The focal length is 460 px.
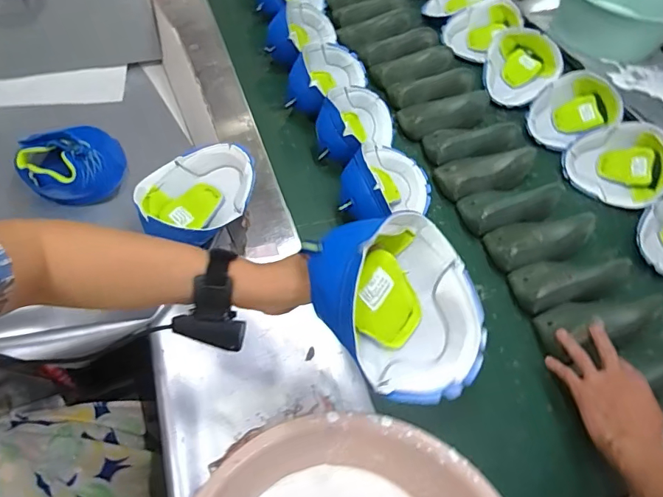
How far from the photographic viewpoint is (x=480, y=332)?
0.445 meters

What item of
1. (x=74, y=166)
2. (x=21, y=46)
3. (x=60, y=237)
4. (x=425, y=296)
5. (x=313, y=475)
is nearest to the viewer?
(x=60, y=237)

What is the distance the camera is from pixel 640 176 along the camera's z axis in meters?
0.889

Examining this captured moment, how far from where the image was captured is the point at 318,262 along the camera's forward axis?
0.409 metres

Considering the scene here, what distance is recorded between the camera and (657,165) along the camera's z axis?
0.878 m

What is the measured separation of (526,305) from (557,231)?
5.63 inches

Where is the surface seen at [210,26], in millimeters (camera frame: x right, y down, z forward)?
(-279, -511, 1037)

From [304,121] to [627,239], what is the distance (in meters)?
0.614

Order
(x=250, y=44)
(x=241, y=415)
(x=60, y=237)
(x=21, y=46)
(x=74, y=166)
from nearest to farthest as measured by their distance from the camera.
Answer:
(x=60, y=237)
(x=241, y=415)
(x=74, y=166)
(x=21, y=46)
(x=250, y=44)

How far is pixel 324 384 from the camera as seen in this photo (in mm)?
578

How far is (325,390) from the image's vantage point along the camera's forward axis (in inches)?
22.57

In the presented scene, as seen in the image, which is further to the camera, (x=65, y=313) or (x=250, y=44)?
(x=250, y=44)

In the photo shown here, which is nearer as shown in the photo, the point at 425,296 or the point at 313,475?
the point at 425,296

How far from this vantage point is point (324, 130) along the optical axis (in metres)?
0.804

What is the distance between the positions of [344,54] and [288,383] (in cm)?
68.2

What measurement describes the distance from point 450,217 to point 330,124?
0.267m

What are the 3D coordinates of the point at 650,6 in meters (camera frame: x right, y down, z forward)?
(0.748, -0.571, 1.129)

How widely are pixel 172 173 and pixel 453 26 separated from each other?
821 millimetres

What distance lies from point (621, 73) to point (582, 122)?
0.855ft

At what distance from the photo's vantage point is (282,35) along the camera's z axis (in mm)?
967

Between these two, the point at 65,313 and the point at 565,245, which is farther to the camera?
the point at 565,245

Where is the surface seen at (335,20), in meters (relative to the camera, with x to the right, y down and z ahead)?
(0.007, -0.555, 1.116)

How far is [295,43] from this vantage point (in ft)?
3.166
